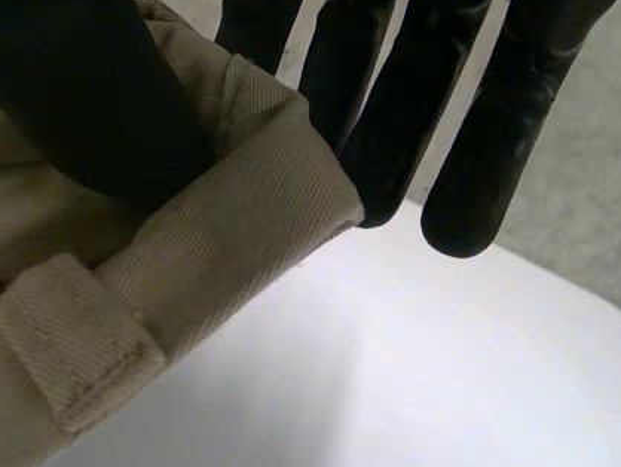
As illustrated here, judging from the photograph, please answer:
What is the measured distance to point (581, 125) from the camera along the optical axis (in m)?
0.553

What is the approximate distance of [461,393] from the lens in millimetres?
329

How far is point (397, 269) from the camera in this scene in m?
0.442

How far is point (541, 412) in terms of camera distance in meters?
0.349

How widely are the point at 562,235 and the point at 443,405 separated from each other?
1.143ft

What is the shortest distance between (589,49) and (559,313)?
9.19 inches

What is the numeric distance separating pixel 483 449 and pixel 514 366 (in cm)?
10.8

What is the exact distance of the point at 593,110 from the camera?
547mm

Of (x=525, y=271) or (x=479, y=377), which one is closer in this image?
(x=479, y=377)

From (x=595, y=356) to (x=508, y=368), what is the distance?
0.410 feet

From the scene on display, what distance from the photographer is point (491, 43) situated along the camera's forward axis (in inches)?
21.21

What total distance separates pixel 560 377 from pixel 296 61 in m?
0.364

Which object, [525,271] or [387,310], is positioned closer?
[387,310]

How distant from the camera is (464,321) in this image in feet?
1.354

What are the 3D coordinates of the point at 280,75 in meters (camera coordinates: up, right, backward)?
(0.157, -0.031, -0.581)

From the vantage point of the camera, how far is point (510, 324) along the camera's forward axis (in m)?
0.443

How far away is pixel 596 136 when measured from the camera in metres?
0.555

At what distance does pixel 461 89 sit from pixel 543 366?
274mm

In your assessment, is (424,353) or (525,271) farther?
(525,271)

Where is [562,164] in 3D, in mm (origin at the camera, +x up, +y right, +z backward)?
(66, 239, -569)

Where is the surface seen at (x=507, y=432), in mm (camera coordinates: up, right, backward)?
(-106, 105, -315)
